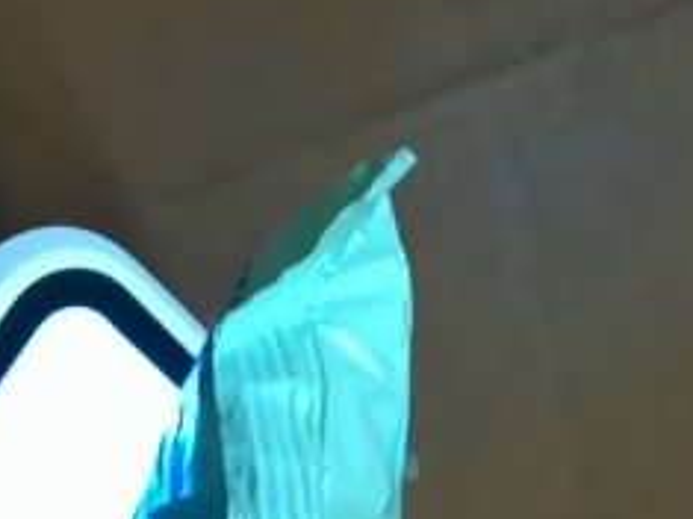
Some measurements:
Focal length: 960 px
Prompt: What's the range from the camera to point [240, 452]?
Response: 7.8 centimeters

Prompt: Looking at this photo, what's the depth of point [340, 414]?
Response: 8.5 centimeters

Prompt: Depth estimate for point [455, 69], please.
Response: 20.4 centimeters

